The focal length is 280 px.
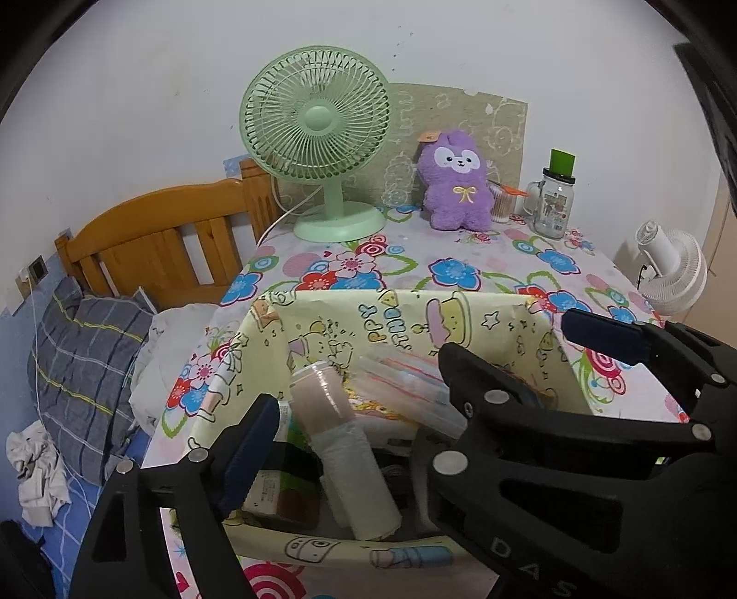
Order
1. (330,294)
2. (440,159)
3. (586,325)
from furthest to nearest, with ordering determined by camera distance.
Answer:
1. (440,159)
2. (330,294)
3. (586,325)

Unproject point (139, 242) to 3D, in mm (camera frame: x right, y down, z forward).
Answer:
(-654, -226, 579)

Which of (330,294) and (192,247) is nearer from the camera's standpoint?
(330,294)

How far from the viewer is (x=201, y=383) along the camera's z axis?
9.61 inches

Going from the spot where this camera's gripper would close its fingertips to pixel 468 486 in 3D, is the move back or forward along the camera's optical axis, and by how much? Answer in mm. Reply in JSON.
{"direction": "back", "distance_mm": 81}

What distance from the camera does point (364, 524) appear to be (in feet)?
0.369

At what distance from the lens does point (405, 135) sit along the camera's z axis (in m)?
0.496

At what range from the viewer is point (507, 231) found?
0.494 metres

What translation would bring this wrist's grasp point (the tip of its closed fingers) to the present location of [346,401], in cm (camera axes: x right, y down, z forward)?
(-1.2, 0.4, 0.5)

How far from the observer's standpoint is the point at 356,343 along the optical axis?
20.1 centimetres

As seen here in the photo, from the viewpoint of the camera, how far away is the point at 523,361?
17.4cm

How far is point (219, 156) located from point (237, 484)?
66.9cm

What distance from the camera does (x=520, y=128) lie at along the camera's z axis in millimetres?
458

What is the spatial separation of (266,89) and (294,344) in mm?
336

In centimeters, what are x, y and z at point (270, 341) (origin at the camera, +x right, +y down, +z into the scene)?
(-6.9, 1.3, 18.5)

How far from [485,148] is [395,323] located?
1.797 feet

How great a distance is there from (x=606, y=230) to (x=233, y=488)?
967mm

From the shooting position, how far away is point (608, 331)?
4.04 inches

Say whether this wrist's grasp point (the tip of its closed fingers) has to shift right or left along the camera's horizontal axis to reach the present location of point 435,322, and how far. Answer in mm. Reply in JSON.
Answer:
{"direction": "right", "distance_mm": 43}

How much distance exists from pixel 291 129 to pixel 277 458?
37.0 centimetres

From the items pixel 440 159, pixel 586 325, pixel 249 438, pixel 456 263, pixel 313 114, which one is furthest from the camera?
pixel 440 159

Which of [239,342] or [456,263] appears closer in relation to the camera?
[239,342]

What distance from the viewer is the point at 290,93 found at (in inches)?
10.54

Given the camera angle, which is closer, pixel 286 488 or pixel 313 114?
pixel 286 488

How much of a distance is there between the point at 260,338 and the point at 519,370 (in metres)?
0.177

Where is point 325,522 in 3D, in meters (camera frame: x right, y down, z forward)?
(-0.029, 0.126, 0.144)

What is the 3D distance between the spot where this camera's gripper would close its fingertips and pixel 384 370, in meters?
0.034
